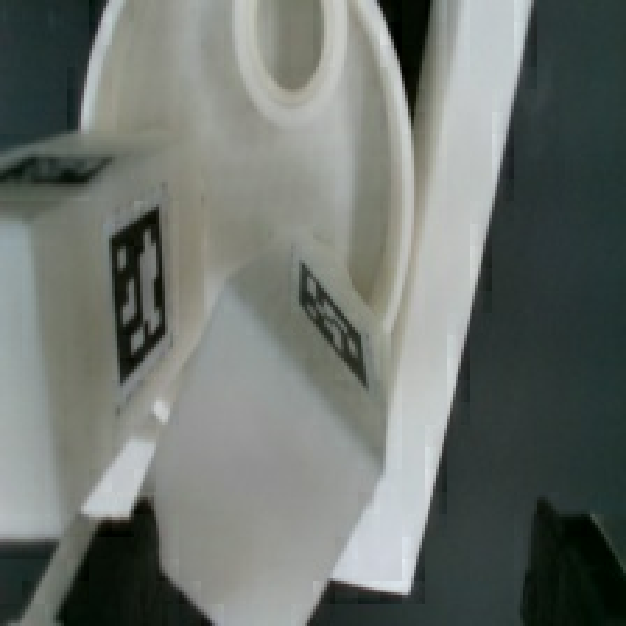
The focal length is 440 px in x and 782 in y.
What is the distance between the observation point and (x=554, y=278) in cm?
17.6

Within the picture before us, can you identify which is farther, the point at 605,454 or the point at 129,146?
the point at 605,454

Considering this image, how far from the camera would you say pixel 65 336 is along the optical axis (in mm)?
82

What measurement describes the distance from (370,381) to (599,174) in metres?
0.120

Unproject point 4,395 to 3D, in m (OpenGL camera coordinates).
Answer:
(-0.054, -0.009, -0.077)

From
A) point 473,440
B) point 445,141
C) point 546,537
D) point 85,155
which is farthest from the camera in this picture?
point 473,440

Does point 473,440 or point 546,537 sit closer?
point 546,537

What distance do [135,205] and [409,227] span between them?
0.079 meters

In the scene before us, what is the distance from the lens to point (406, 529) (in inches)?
6.33

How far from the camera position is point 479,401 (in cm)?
18.5

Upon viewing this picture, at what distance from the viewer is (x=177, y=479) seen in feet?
0.271

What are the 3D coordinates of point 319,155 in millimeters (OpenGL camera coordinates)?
(1, 30, -153)

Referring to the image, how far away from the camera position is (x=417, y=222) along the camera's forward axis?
5.51 inches

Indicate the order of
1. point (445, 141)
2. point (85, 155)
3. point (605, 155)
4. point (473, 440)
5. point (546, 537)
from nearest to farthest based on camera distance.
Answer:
1. point (546, 537)
2. point (85, 155)
3. point (445, 141)
4. point (605, 155)
5. point (473, 440)

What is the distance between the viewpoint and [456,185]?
0.446ft

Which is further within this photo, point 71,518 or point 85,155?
point 85,155

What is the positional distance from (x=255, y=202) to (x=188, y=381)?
81mm

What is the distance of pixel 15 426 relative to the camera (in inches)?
3.07

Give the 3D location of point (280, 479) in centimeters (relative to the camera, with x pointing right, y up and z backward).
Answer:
(-0.7, -1.8, -8.3)

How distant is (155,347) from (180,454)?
0.136 ft

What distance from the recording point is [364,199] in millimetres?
156

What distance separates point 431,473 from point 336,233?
5.9 cm

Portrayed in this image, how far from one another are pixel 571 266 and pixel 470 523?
0.243 ft
